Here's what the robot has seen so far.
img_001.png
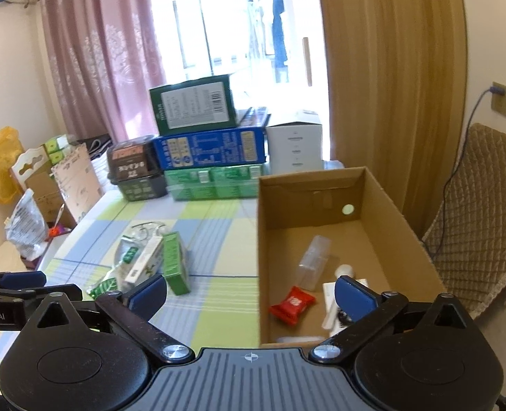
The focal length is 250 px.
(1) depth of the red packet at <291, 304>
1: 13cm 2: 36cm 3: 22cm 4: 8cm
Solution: 2
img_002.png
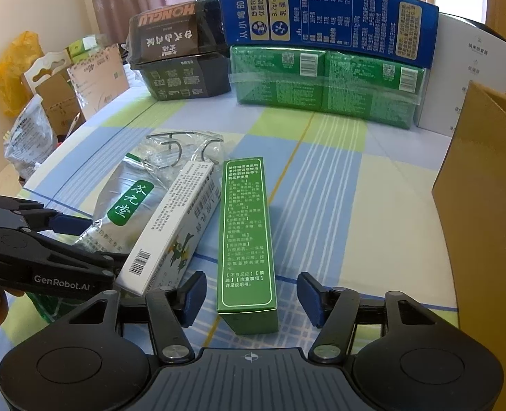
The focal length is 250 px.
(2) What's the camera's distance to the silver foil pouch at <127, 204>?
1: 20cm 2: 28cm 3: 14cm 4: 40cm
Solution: 1
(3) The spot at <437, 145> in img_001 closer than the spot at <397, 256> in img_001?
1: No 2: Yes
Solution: 1
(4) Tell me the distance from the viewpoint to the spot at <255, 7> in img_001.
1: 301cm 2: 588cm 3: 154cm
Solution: 3
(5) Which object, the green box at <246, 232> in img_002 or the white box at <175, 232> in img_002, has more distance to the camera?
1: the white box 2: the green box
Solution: 1
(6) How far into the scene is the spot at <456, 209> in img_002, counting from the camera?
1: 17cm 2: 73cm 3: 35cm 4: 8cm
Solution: 1
